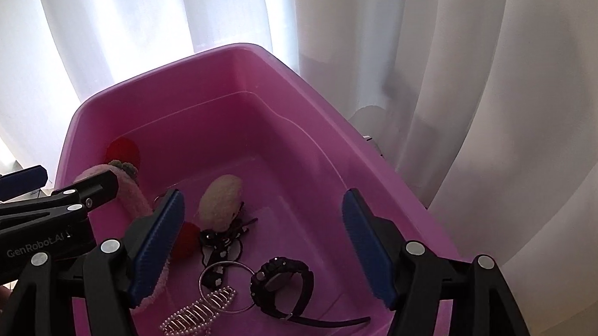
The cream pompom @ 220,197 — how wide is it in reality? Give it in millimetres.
Around 52 millimetres.
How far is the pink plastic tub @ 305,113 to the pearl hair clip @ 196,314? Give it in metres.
Around 0.25 metres.
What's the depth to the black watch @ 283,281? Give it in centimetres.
Around 27 centimetres.
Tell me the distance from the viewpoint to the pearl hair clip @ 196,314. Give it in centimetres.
Around 23 centimetres.
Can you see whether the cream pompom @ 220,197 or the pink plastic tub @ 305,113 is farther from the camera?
The cream pompom.
